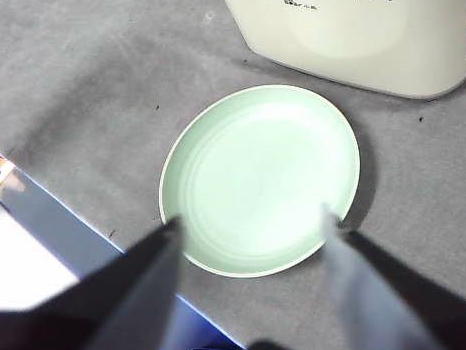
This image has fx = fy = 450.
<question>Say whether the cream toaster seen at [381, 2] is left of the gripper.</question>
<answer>no</answer>
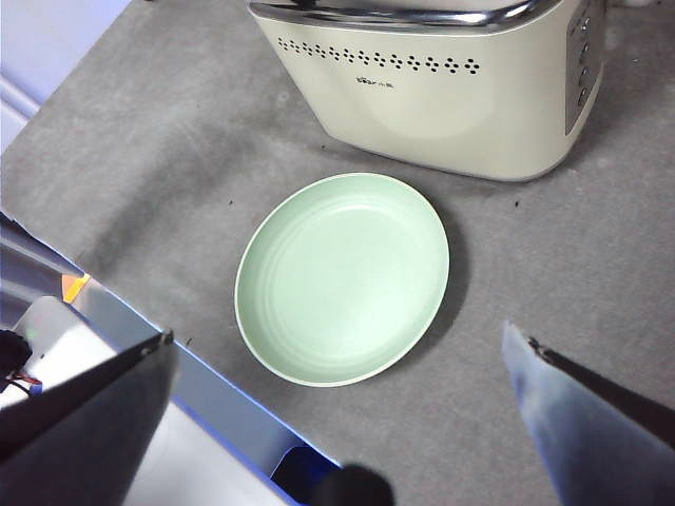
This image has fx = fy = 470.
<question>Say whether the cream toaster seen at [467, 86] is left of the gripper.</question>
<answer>no</answer>
